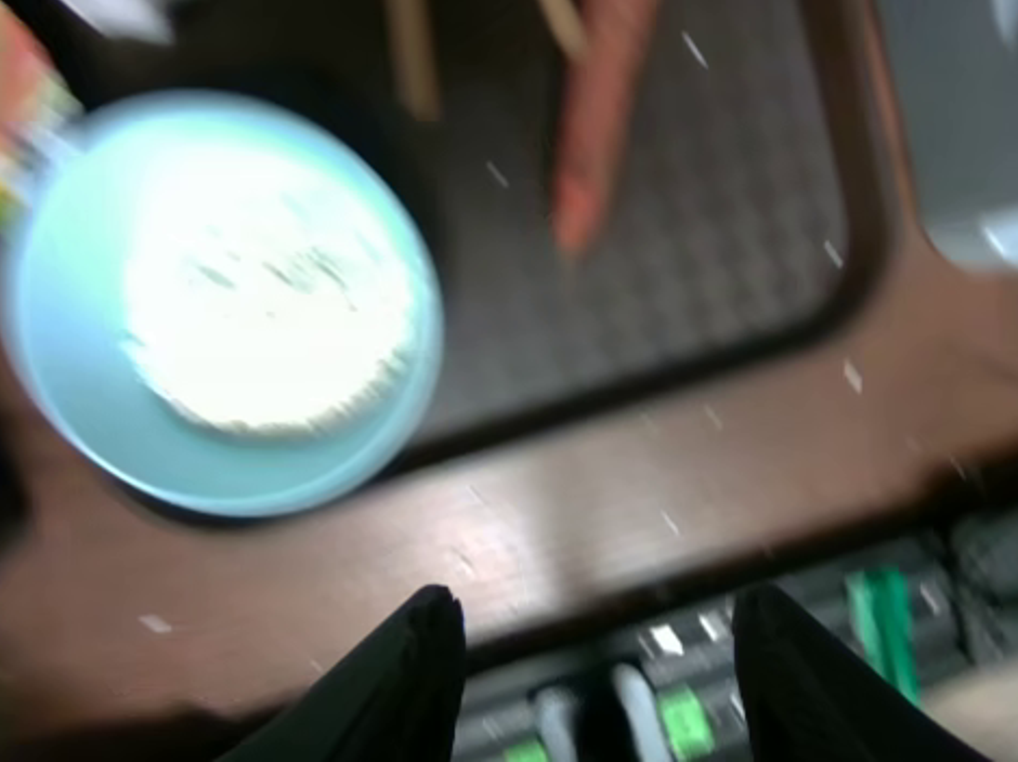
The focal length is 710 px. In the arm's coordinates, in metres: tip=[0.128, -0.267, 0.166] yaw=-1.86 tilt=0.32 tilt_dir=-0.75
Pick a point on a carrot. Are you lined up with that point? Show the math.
Carrot: at (614, 100)
Going straight down, the gripper lands at: (522, 386)
Gap right in the image ≈ 0.030 m
Gap up in the image ≈ 0.099 m
Image right, in the arm's axes = (cos(yaw), sin(yaw)) = (cos(-1.86), sin(-1.86)) = (-0.285, -0.958)
Image up, in the arm's axes = (-sin(yaw), cos(yaw)) = (0.958, -0.285)
Move = gap right * image right + gap up * image up = 0.030 * (-0.285, -0.958) + 0.099 * (0.958, -0.285) = (0.086, -0.057) m
Target = tip + move = (0.128, -0.267) + (0.086, -0.057) = (0.214, -0.324) m
Distance to move = sqrt(0.086^2 + (-0.057)^2) = 0.103 m
Lined up (within 0.02 m)? 0.103 >= 0.02, so no
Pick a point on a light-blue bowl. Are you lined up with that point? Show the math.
Light-blue bowl: at (213, 473)
Going straight down, the gripper lands at: (522, 386)
Gap right in the image ≈ -0.100 m
Gap up in the image ≈ -0.021 m
Image right, in the arm's axes = (cos(yaw), sin(yaw)) = (cos(-1.86), sin(-1.86)) = (-0.285, -0.958)
Image up, in the arm's axes = (-sin(yaw), cos(yaw)) = (0.958, -0.285)
Move = gap right * image right + gap up * image up = -0.100 * (-0.285, -0.958) + (-0.021) * (0.958, -0.285) = (0.008, 0.102) m
Target = tip + move = (0.128, -0.267) + (0.008, 0.102) = (0.136, -0.165) m
Distance to move = sqrt(0.008^2 + 0.102^2) = 0.102 m
Lined up (within 0.02 m)? 0.102 >= 0.02, so no
